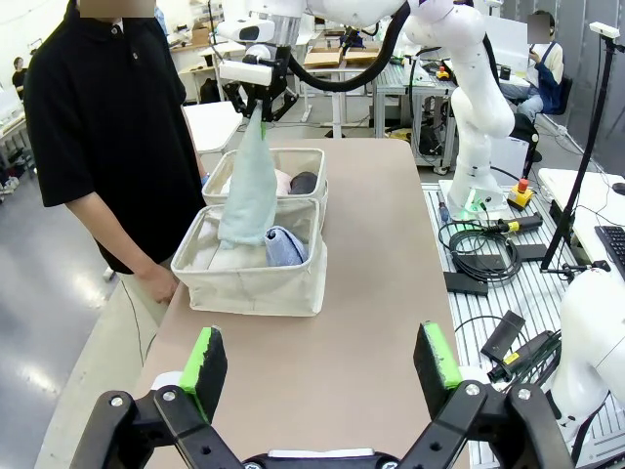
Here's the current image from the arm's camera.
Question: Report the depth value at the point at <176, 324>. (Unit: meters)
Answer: 0.686 meters

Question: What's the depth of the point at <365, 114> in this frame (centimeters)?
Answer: 372.6 centimeters

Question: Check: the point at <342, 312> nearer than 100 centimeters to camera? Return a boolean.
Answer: True

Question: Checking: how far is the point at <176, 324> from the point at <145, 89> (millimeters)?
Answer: 515 millimeters

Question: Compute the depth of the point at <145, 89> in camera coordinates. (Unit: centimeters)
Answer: 67.3 centimeters

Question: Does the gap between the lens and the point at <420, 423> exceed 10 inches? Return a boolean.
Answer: True

